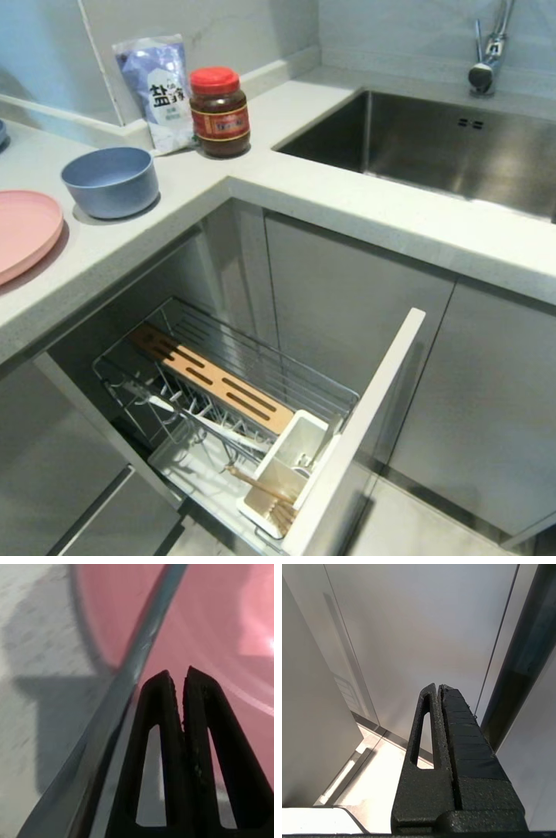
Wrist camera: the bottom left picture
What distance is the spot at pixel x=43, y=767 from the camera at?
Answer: 7.0 in
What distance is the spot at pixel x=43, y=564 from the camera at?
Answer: 7.2 in
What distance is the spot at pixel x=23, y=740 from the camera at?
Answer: 7.1 in
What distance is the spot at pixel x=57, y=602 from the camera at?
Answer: 7.1 in
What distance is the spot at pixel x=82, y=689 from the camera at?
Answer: 7.1 in
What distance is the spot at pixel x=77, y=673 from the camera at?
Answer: 7.1 in
